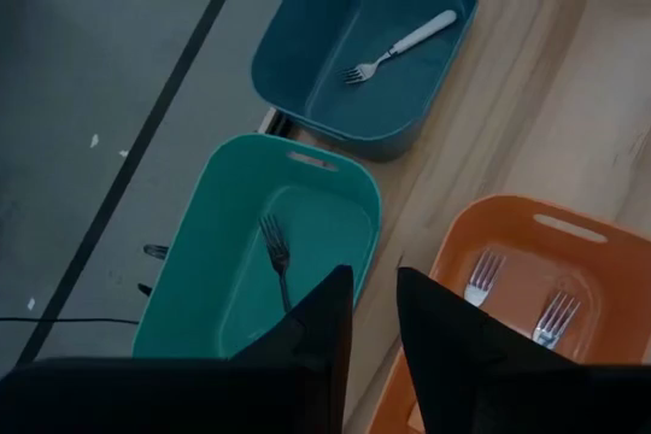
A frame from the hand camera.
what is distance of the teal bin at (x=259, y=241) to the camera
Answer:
484 mm
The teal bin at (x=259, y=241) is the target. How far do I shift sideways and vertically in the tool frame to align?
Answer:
Left by 118 mm, then down by 133 mm
